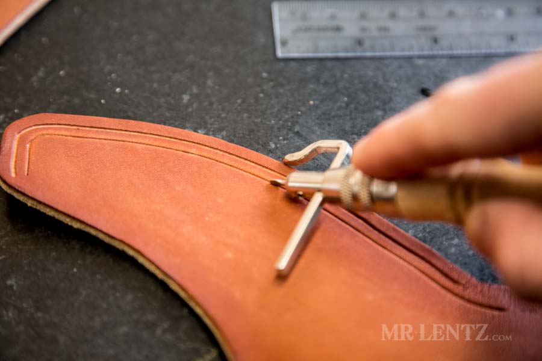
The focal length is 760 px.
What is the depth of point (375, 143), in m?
0.18
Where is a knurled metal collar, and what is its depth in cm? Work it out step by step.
Position in the image: (355, 189)
Edge pixels: (349, 165), (364, 209)
Span in pixels = √((364 − 349)² + (209 − 165)²) = 46 px
Actual span ≈ 1.2 cm
Depth = focal length × actual span / span in pixels = 760 × 1.2 / 46 = 19.8 cm
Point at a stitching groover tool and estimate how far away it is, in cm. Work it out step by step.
Position in the image: (308, 189)
Edge pixels: (281, 275), (327, 139)
Span in pixels = √((327 − 281)² + (275 − 139)²) = 144 px
Actual span ≈ 3.9 cm
Depth = focal length × actual span / span in pixels = 760 × 3.9 / 144 = 20.6 cm
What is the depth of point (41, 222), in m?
0.23
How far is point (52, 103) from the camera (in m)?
0.26
